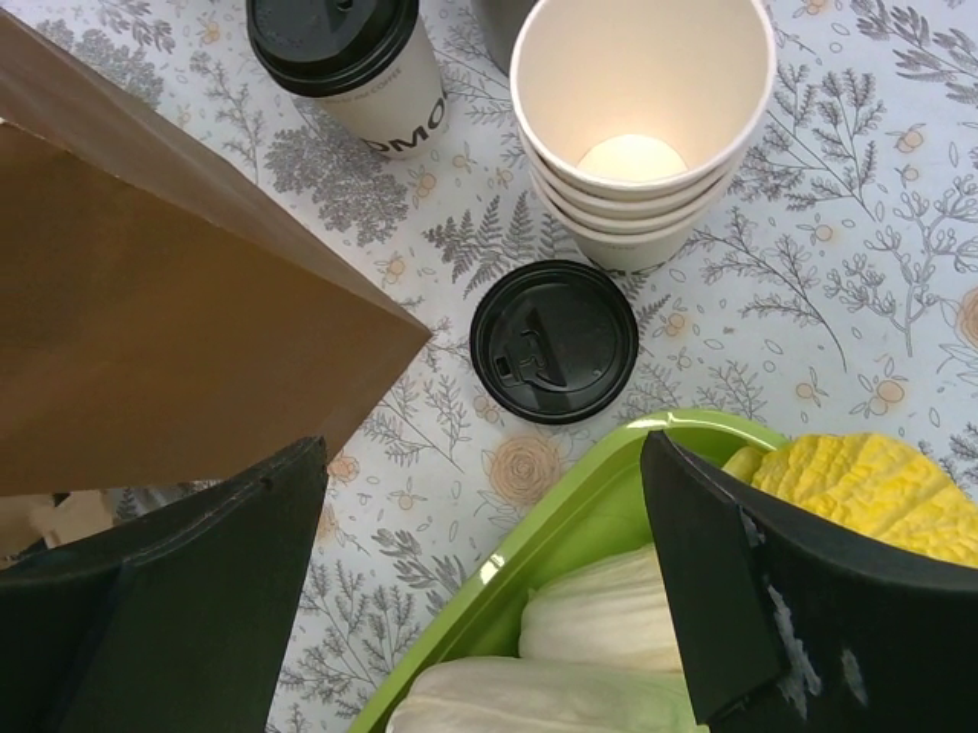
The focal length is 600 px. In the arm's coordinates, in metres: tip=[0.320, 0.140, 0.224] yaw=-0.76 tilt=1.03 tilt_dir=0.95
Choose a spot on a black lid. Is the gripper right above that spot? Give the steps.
Black lid: pixel (555, 332)
Spot straight below the gripper: (566, 456)
Gap right in the picture ~ -0.004 m
Gap up in the picture ~ 0.069 m
Picture right, in the arm's axes = (cos(yaw), sin(yaw)) = (cos(-0.76), sin(-0.76)) = (0.725, -0.689)
Picture up, in the arm's axes = (-sin(yaw), cos(yaw)) = (0.689, 0.725)
Move = gap right * picture right + gap up * picture up = -0.004 * (0.725, -0.689) + 0.069 * (0.689, 0.725) = (0.045, 0.053) m
New position = tip + move = (0.320, 0.140) + (0.045, 0.053) = (0.365, 0.193) m
Distance to move = sqrt(0.045**2 + 0.053**2) = 0.070 m
Lined up (within 0.02 m)? 0.070 >= 0.02, so no
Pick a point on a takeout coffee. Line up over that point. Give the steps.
Takeout coffee: pixel (358, 57)
Spot straight below the gripper: (566, 456)
Gap right in the picture ~ -0.085 m
Gap up in the picture ~ 0.187 m
Picture right, in the arm's axes = (cos(yaw), sin(yaw)) = (cos(-0.76), sin(-0.76)) = (0.725, -0.689)
Picture up, in the arm's axes = (-sin(yaw), cos(yaw)) = (0.689, 0.725)
Move = gap right * picture right + gap up * picture up = -0.085 * (0.725, -0.689) + 0.187 * (0.689, 0.725) = (0.067, 0.194) m
New position = tip + move = (0.320, 0.140) + (0.067, 0.194) = (0.387, 0.334) m
Distance to move = sqrt(0.067**2 + 0.194**2) = 0.205 m
Lined up to begin with (within 0.02 m)? 0.205 >= 0.02, so no
